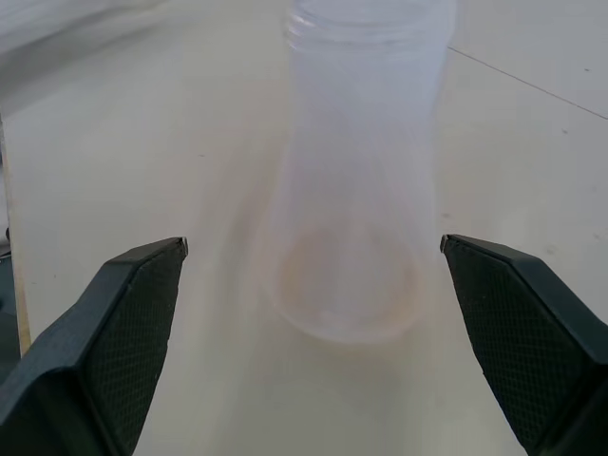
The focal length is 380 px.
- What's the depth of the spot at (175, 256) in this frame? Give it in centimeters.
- 9.1 centimeters.
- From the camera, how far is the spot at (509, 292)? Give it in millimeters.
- 72 millimeters.
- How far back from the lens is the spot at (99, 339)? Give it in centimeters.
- 5.8 centimeters.
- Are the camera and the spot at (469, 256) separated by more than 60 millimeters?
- Yes.
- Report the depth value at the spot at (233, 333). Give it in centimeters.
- 16.0 centimeters.
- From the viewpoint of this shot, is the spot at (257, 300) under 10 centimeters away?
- No.
